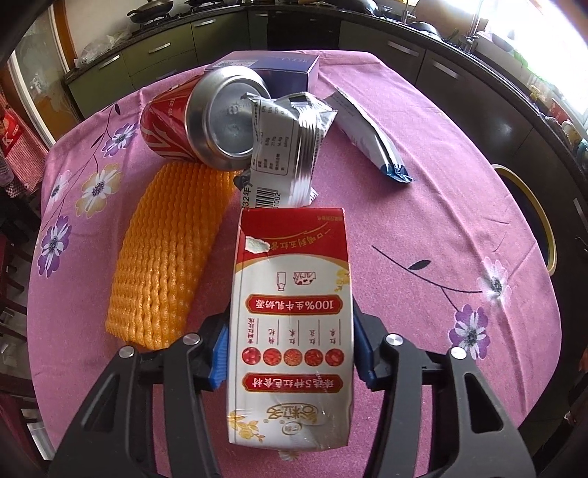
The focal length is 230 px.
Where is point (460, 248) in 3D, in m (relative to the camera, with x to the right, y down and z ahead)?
(0.138, 0.006, 0.147)

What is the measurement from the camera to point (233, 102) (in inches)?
3.88

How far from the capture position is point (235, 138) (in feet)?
0.362

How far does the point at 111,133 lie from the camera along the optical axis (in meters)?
0.218

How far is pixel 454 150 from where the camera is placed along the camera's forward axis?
8.11 inches

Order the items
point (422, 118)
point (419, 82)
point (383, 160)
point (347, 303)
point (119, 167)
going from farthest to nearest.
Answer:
point (419, 82), point (422, 118), point (119, 167), point (383, 160), point (347, 303)

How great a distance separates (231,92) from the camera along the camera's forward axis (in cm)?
9.6

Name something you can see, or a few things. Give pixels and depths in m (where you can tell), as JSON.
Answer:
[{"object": "purple box", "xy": [272, 68], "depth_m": 0.116}, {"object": "grey snack wrapper", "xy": [290, 136], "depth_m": 0.104}, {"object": "pink tablecloth", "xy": [423, 228], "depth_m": 0.154}, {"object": "orange foam net", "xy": [165, 254]}, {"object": "red soda can", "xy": [199, 121], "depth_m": 0.094}]

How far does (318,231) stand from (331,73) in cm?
31.3

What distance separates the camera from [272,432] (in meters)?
0.064

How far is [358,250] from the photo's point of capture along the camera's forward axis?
0.145 meters

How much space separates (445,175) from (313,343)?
209 mm

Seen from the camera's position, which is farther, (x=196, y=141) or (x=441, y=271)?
(x=441, y=271)

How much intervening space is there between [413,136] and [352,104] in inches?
3.42

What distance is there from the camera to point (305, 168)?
11.7 centimetres

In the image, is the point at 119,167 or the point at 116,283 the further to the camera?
the point at 119,167

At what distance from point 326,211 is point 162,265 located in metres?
0.092

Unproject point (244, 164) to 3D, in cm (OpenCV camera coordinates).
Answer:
(-2.7, -4.4, 12.5)
